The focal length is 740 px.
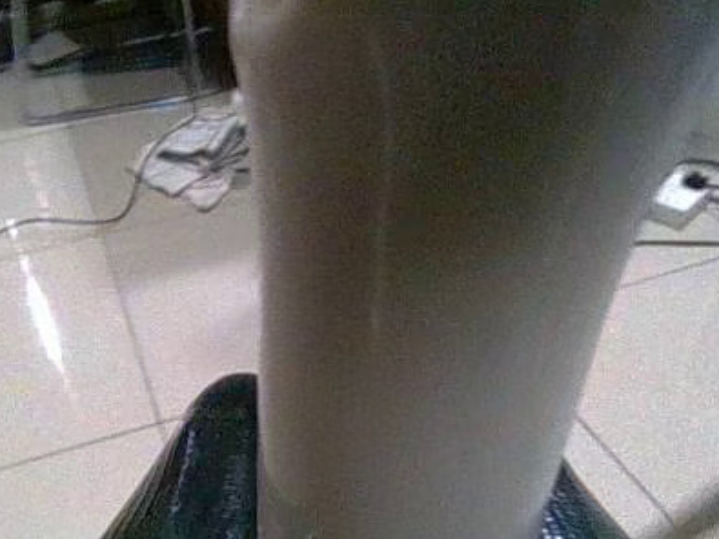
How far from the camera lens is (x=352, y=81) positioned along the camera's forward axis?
0.050m

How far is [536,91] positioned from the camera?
1.93 inches

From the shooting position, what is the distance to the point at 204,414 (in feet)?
0.222

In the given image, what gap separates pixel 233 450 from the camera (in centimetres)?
6.3

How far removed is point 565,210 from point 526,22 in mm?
13

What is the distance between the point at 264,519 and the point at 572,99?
3.7 cm

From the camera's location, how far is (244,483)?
0.197 feet

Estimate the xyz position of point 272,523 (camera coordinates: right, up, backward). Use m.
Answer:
(-0.007, -0.020, -0.056)

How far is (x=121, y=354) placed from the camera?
105.0 centimetres

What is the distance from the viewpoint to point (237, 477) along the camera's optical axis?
0.060 metres

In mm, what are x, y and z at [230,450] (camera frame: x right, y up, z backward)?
(-11, -16, -63)

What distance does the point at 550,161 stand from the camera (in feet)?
0.168

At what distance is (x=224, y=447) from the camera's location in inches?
2.48

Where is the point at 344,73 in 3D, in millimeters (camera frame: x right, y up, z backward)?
(-1, 13, -50)

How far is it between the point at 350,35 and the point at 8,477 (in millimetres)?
969

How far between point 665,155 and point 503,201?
0.015 m
